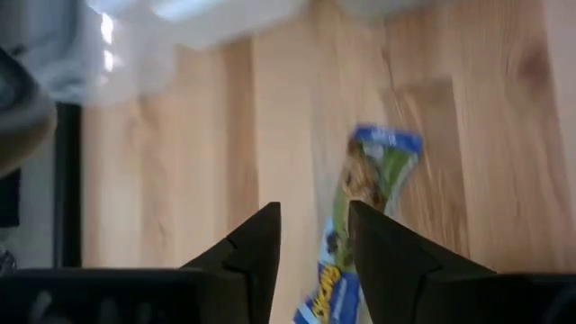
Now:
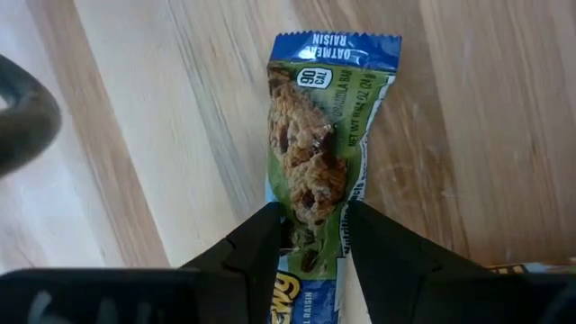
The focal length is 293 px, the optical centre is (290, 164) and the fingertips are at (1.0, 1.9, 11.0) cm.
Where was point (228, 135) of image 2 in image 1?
[326, 169]
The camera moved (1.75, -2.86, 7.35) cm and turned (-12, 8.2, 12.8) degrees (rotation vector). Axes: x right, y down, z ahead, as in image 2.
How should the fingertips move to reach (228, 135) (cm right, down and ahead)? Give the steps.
Same point in image 1: (326, 169)
Lens distortion: small
With the camera's turn undone = (326, 169) rotated by (12, -8.2, -12.8) degrees = (278, 104)
Disparity in x = 278 - 228 = 50 px
Pixels from centre = 278 - 290 = -12 px
Depth = (focal length × move right - pixels from centre × move ahead) / disparity = (293 × 1.75 - (-12) × 7.35) / 50 = (512.75 - (-88.2)) / 50 = 600.95 / 50 = 12.0 cm
Right of the camera = (x - centre x) × depth / focal length = (228 - 290) × 12.0 / 293 = -2.5 cm
Down from the camera = (y - centre y) × depth / focal length = (135 - 164) × 12.0 / 293 = -1.2 cm
From the fingertips = (right, down, depth) - fingertips = (-2.5, -1.2, 12.0) - (1.0, 1.9, 11.0) = (-3.5, -3.1, 1.0) cm
Is that point where the fingertips would close? no
